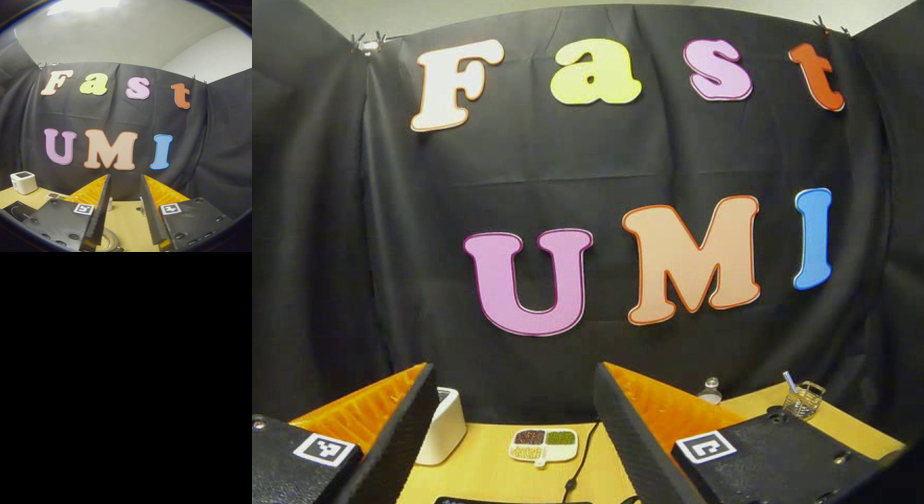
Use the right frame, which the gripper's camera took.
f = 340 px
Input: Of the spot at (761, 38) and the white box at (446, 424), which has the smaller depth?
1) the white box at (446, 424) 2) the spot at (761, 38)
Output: 1) the white box at (446, 424)
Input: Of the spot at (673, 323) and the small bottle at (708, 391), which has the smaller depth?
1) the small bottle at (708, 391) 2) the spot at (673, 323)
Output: 1) the small bottle at (708, 391)
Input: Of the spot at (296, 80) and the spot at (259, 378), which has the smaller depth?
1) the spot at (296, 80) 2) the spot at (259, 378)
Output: 2) the spot at (259, 378)
